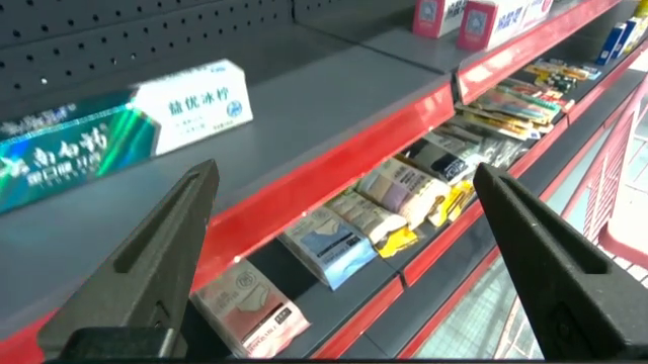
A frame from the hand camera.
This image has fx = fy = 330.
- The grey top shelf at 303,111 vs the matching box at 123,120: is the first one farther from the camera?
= yes
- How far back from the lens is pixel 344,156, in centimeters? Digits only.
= 30.9
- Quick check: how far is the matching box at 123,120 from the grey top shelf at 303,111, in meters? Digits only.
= 0.160
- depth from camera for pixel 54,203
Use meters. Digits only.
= 0.262
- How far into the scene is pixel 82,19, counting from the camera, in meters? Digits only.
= 0.396
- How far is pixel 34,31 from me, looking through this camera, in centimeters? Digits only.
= 37.4
